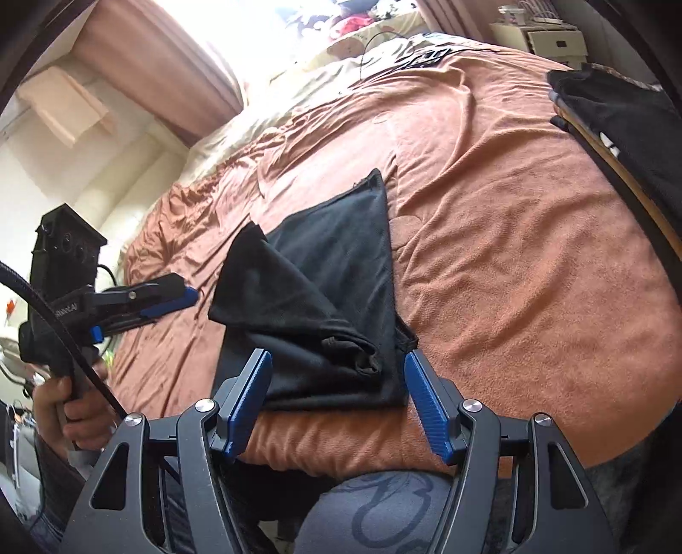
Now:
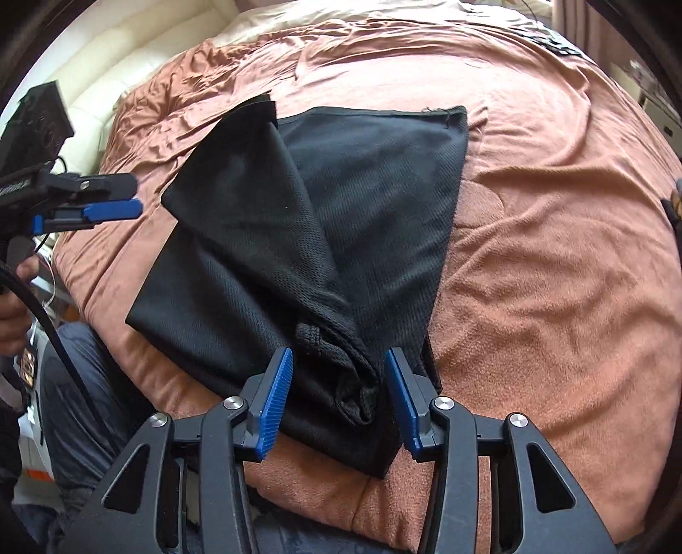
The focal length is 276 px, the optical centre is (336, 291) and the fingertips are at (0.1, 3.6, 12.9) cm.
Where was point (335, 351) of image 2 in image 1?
[346, 343]
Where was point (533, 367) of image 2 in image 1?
[476, 298]
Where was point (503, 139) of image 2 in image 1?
[410, 174]
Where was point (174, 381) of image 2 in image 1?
[261, 421]
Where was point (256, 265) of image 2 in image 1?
[290, 325]
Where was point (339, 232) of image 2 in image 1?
[329, 288]
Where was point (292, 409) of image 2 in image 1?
[336, 392]
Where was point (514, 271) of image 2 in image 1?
[438, 253]
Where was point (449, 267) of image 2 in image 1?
[400, 275]
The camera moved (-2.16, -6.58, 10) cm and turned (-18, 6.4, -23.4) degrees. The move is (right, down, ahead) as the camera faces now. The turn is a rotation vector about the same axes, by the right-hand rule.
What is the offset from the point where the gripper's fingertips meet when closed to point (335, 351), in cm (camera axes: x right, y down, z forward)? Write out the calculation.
Match in image 1: (346, 343)
Lens distortion: small
With the camera's turn undone = (346, 343) rotated by (18, -6.4, 23.4) degrees = (312, 251)
Shift in y = 251 − 351 = -100 px
Pixels from centre = 251 − 291 = -40 px
Depth = (focal length × move down − pixels from centre × move ahead) ÷ shift = (276 × (-6.58) − (-40) × 10) ÷ (-100) = (-1816.08 − (-400)) ÷ (-100) = -1416.08 ÷ (-100) = 14.2 cm
Right of the camera = (x − centre x) × depth ÷ focal length = (335 − 336) × 14.2 ÷ 276 = -0.1 cm
Down from the camera = (y − centre y) × depth ÷ focal length = (351 − 291) × 14.2 ÷ 276 = 3.1 cm
Offset = (right, down, depth) − fingertips = (-0.1, 3.1, 14.2) − (0.1, 3.6, 12.9) = (-0.2, -0.5, 1.3) cm
Between the fingers? maybe
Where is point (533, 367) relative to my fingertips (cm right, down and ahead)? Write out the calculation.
Match in image 1: (476, 298)
Lens distortion: too large to triangulate
Estimated depth ≈ 13.1 cm
Right of the camera ≈ 12.0 cm
Down from the camera ≈ 4.7 cm
Offset = (right, down, depth) − fingertips = (12.0, 4.7, 13.1) − (0.1, 3.6, 12.9) = (11.9, 1.1, 0.2) cm
Between the fingers? no
